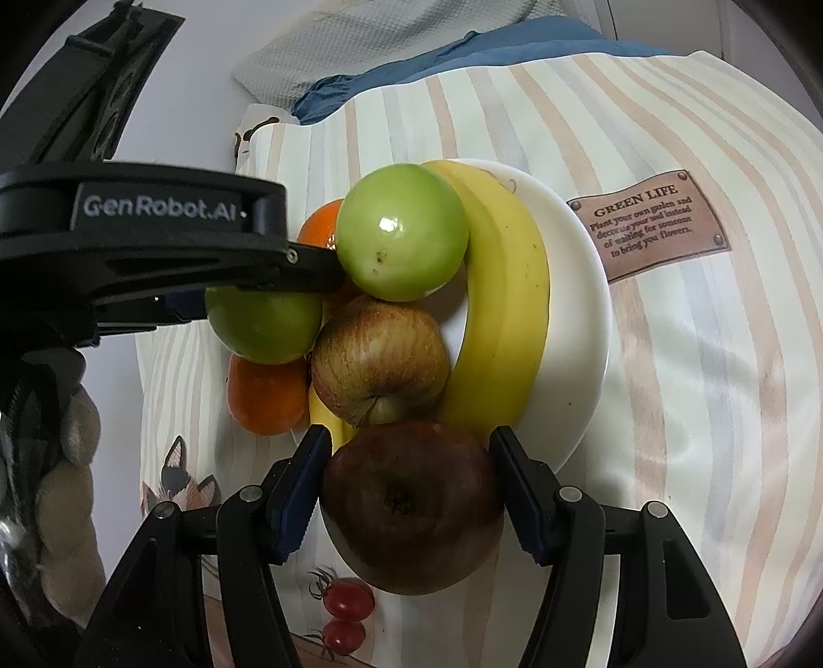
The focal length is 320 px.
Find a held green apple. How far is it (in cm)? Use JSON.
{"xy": [263, 324], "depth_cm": 11.2}
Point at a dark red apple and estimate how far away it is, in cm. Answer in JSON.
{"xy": [412, 506], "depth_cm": 8.2}
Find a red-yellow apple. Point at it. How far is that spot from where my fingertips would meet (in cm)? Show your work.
Where the fingertips would meet: pixel (411, 436), depth ≈ 12.9 cm
Red-yellow apple: pixel (381, 360), depth ≈ 11.8 cm
Ahead = object depth - fingertip depth = 11.8 - 12.9 = -1.1 cm
Right of the fingertips ≈ -1.1 cm
Down from the fingertips ≈ -3.2 cm
Total distance = √(ahead² + right² + down²) = √((-1.1)² + (-1.1)² + (-3.2)²) = 3.6 cm
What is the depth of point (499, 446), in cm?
9.6
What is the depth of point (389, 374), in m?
0.118
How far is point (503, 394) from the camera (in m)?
0.122
